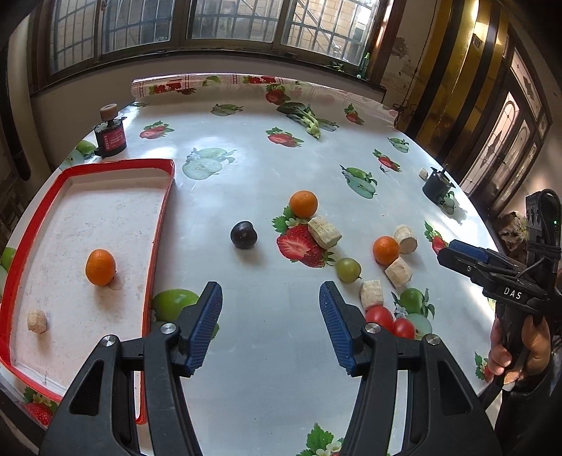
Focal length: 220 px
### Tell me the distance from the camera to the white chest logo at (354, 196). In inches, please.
I don't see any white chest logo in this image.

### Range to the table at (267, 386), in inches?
I'd estimate 5.6 inches.

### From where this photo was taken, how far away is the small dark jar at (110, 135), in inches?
10.7 inches, roughly.

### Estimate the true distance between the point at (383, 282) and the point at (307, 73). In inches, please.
Close to 52.2 inches.

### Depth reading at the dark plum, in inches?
About 8.5 inches from the camera.

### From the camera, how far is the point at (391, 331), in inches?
Somewhere near 6.6 inches.

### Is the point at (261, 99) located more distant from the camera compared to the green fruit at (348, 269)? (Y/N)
Y.

